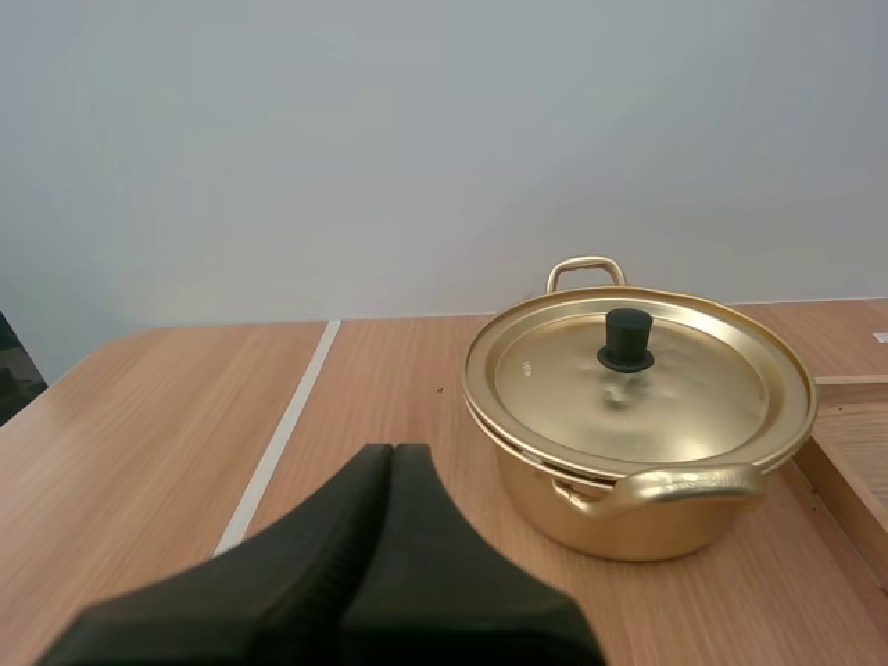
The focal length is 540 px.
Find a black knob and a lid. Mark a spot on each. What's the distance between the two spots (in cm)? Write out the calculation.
Black knob: pixel (625, 354), depth ≈ 26.6 cm
Lid: pixel (612, 382), depth ≈ 25.8 cm
Difference across the image ≈ 1.5 cm
Depth difference = 26.6 - 25.8 = 0.8 cm
Straight-line distance = √(difference across the image² + depth difference²) = √(1.5² + 0.8²) = 1.7 cm
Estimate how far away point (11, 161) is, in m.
0.438
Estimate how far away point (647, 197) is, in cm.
43.0
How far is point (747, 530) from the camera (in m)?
0.268
